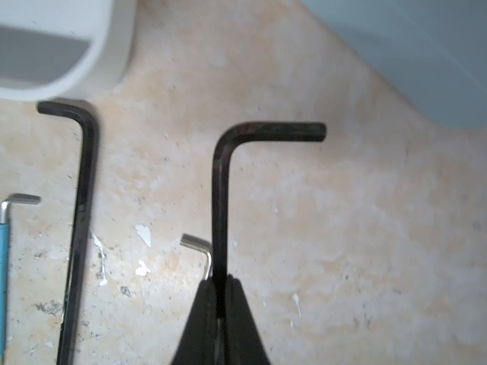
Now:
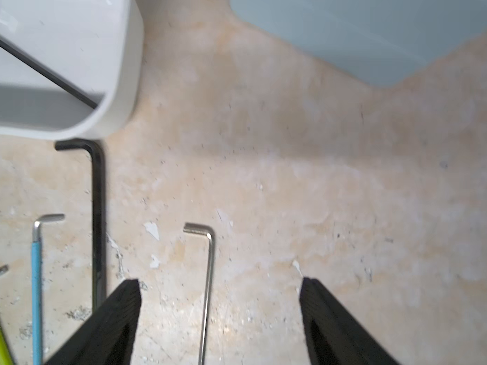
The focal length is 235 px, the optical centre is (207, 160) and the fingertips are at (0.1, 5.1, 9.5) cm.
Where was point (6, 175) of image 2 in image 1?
out of view
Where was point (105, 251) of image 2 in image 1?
[86, 248]
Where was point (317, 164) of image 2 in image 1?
[343, 197]
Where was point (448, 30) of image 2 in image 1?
out of view
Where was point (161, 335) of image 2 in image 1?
[139, 343]
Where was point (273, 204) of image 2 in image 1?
[285, 231]
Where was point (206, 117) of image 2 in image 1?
[227, 116]
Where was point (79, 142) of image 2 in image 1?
[68, 109]
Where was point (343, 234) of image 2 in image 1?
[352, 276]
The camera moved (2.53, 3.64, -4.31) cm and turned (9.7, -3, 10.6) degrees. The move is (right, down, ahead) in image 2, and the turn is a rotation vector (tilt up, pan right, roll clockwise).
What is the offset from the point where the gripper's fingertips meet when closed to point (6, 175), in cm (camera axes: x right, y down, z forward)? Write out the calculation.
Same point in image 1: out of view, so can't triangulate
Depth by eye ≈ 24.9 cm
Right of the camera = (x - centre x) * depth / focal length = (6 - 207) * 24.9 / 235 = -21.3 cm
Down from the camera = (y - centre y) * depth / focal length = (175 - 160) * 24.9 / 235 = 1.6 cm
From the fingertips = (right, down, depth) - fingertips = (-21.3, 1.6, 24.9) - (0.1, 5.1, 9.5) = (-21.4, -3.5, 15.4) cm
Between the fingers? no
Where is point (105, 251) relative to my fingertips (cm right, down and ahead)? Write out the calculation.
Same point in image 1: (86, 248)
Lens distortion: small
With the camera's turn undone = (86, 248) rotated by (-9.7, 3, -10.6) degrees = (114, 316)
Shift in y = 316 - 251 = 65 px
Pixels from centre = 316 - 160 = 156 px
Depth = (focal length * move down - pixels from centre * move ahead) / shift = (235 * 3.64 - 156 * (-4.31)) / 65 = (855.4 - (-672.36)) / 65 = 1527.76 / 65 = 23.5 cm
Right of the camera ≈ -10.2 cm
Down from the camera ≈ 8.5 cm
From the fingertips = (right, down, depth) - fingertips = (-10.2, 8.5, 23.5) - (0.1, 5.1, 9.5) = (-10.3, 3.4, 14.0) cm
Between the fingers? no
